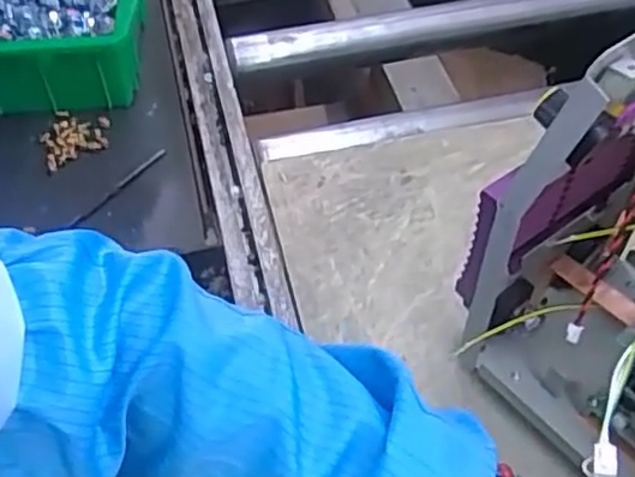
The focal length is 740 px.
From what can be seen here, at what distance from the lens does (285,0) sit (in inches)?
34.25

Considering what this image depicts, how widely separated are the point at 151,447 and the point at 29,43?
1.279 feet

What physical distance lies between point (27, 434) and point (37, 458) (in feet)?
0.05

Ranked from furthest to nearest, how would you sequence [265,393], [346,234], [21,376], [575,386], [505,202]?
[346,234], [575,386], [505,202], [265,393], [21,376]

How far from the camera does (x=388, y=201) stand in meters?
0.58

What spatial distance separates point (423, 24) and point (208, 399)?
566mm

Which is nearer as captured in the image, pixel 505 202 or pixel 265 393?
pixel 265 393

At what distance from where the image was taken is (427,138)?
62.7 centimetres

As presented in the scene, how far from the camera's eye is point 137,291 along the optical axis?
1.041 ft

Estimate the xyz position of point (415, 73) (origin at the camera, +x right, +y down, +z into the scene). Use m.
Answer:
(0.131, -0.219, 1.010)

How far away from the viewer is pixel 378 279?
1.745 ft

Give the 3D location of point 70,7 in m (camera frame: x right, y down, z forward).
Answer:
(-0.205, -0.189, 0.619)

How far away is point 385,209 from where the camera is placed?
574 mm

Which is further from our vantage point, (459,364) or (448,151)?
(448,151)

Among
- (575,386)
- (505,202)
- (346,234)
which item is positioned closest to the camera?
(505,202)

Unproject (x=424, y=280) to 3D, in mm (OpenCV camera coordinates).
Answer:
(76, 31, 529)

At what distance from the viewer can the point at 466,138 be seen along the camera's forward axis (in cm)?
61.8

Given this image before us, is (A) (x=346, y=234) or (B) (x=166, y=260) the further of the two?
(A) (x=346, y=234)

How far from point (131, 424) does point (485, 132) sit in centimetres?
40.9

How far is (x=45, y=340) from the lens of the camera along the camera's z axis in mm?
277

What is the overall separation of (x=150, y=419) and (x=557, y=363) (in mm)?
263

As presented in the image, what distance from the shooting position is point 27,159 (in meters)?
0.61

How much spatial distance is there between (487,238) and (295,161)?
0.836ft
